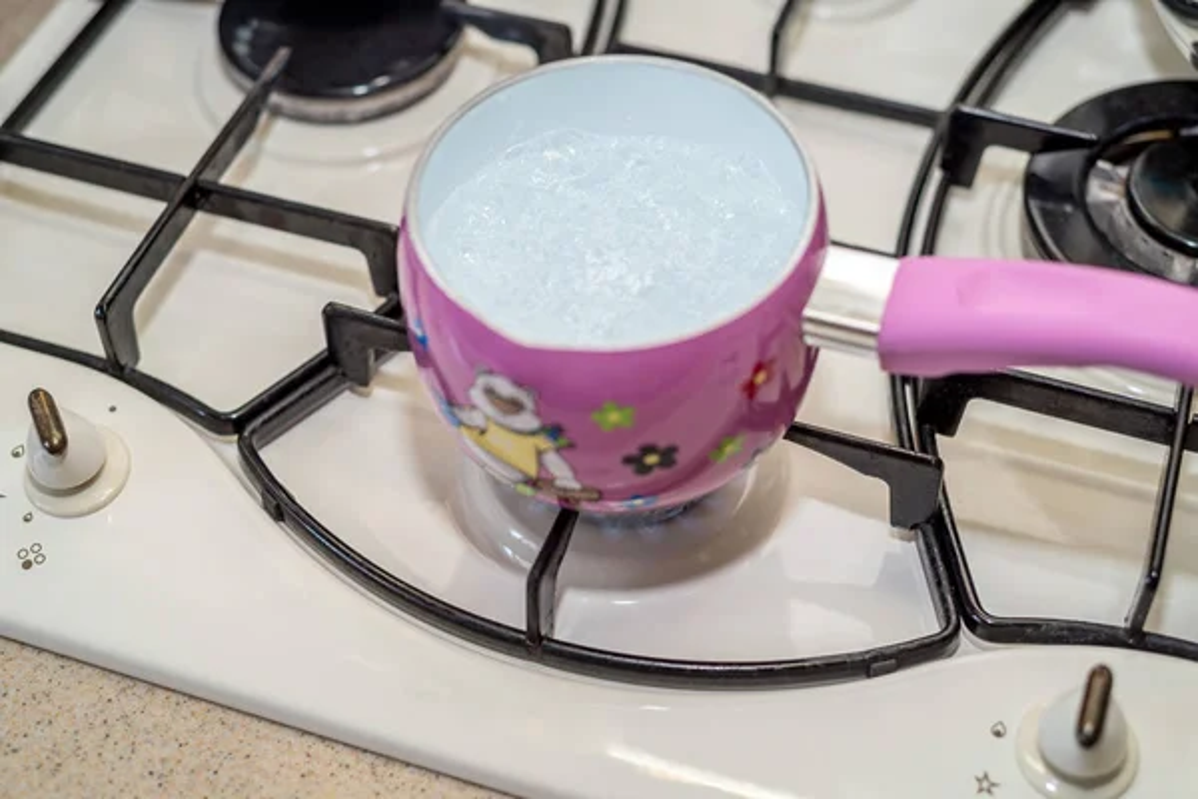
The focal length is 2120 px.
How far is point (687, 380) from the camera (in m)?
0.60
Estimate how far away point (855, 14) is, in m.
0.89
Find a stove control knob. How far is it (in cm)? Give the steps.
Pixel: (70, 460)
Endpoints: (30, 392), (100, 508)
Span in pixels = √((100 − 30)² + (508 − 392)²) = 135 px
True span ≈ 4.5 cm
Distance = focal length × true span / span in pixels = 2120 × 4.5 / 135 = 70.7 cm
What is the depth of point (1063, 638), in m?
0.67
